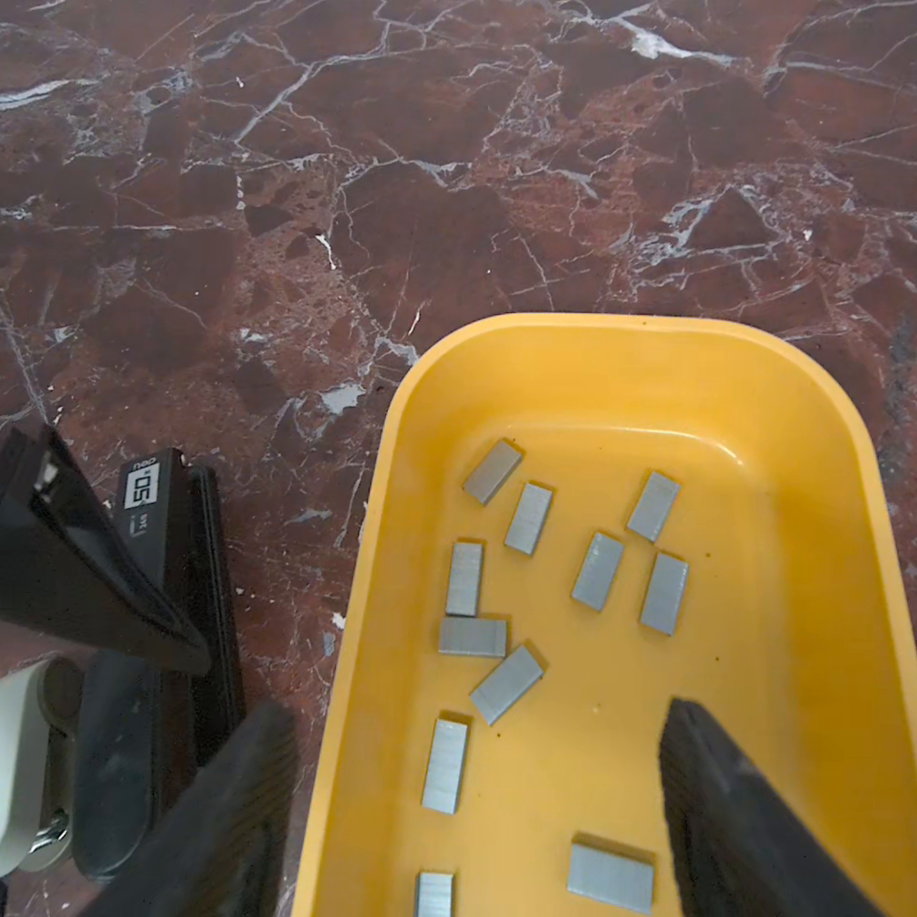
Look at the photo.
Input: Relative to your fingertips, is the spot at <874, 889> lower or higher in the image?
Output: lower
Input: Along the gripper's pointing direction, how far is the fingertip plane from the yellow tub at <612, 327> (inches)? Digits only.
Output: 6.1
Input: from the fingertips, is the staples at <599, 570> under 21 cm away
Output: yes
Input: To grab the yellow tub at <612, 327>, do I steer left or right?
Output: right
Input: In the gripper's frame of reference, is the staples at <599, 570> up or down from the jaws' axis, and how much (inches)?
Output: 3.5 down
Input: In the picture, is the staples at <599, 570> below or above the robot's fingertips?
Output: above
